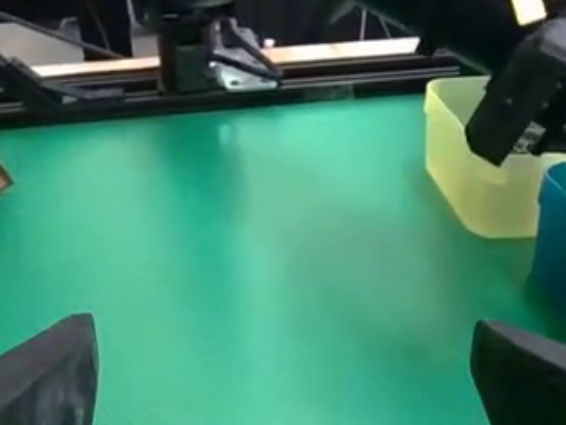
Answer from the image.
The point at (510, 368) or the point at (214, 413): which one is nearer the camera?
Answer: point at (510, 368)
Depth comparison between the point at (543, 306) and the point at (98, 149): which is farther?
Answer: point at (98, 149)
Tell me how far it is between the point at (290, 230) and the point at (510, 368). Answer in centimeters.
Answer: 31.4
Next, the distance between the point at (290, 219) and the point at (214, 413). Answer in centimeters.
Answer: 17.2
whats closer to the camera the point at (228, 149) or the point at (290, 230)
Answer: point at (290, 230)
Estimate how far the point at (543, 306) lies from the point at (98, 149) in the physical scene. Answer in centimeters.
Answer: 36.5
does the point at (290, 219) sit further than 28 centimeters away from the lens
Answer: yes
